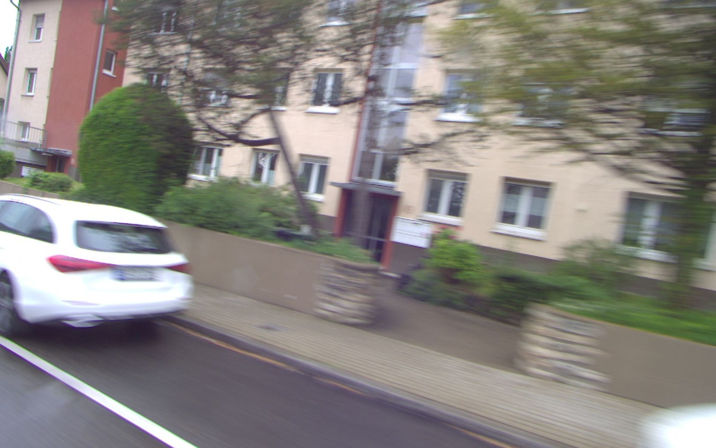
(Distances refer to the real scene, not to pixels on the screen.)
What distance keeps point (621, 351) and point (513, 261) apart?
16.1 feet

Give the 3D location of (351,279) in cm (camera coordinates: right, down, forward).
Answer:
(-10, 80, 680)

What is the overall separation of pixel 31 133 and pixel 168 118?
20285mm

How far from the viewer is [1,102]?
94.9ft

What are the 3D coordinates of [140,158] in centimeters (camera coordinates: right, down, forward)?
(-462, -132, 957)

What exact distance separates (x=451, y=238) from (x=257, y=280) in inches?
234

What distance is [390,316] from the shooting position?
7.83 metres

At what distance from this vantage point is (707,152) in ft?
17.3

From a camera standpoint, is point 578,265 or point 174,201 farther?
point 578,265

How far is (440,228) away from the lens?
40.6 ft

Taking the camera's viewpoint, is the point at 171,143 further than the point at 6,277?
Yes

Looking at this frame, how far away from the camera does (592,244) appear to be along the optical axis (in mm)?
10114

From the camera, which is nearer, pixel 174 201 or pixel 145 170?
pixel 174 201

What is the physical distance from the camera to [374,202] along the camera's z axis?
14456mm

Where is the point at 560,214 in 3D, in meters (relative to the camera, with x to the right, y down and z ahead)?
(5.01, -0.23, 11.62)

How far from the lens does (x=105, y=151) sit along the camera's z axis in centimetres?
998

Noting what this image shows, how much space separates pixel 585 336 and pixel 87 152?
1061cm

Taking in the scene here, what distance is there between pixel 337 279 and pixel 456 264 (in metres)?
4.02

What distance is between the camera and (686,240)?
17.4 feet

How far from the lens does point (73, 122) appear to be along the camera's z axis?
63.2 ft

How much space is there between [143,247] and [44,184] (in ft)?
32.2

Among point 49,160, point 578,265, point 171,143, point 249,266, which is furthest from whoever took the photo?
point 49,160

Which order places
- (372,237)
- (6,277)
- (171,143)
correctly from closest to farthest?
(6,277) < (171,143) < (372,237)
